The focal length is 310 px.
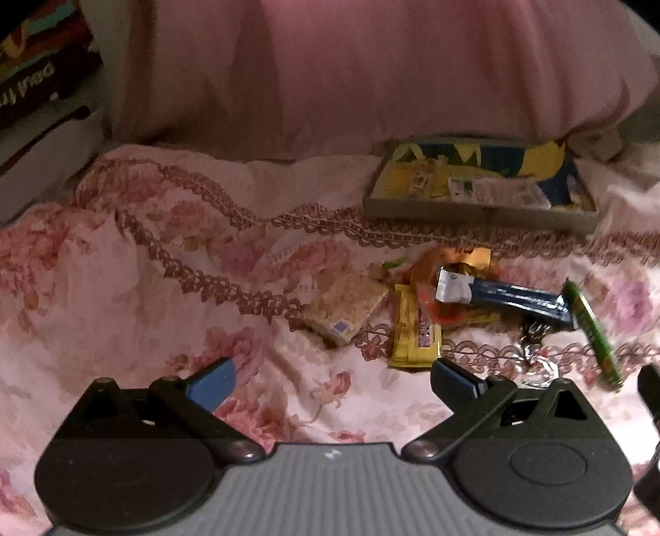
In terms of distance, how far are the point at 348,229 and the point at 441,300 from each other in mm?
210

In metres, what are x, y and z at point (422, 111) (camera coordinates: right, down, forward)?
(0.197, -0.388, 0.583)

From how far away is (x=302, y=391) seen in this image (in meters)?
0.307

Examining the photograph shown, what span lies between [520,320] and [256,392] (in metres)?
0.313

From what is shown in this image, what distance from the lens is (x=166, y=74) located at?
1.956 feet

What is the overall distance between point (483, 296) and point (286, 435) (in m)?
0.251

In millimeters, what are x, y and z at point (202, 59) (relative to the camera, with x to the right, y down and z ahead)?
(-355, -609, 598)

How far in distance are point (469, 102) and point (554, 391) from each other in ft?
2.116

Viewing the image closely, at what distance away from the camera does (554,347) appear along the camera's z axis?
26.2 cm

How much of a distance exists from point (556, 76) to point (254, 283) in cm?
67.1

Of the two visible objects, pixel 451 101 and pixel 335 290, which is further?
pixel 451 101

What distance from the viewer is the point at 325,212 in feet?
1.620

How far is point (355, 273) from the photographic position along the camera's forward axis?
16.50 inches

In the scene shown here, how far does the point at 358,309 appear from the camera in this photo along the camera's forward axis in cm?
36.6

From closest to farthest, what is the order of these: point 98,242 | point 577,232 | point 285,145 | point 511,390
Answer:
point 511,390
point 577,232
point 98,242
point 285,145

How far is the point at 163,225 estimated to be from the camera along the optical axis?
48.7 centimetres

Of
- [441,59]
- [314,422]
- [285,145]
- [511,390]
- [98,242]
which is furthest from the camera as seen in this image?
[285,145]

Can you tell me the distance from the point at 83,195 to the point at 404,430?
813 millimetres

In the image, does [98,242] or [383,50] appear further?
[383,50]

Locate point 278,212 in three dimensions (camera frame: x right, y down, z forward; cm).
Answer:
(-10.2, -13.3, 54.1)

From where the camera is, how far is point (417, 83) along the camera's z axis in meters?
0.551

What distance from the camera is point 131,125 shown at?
0.727m

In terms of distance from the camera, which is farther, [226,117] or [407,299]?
[226,117]
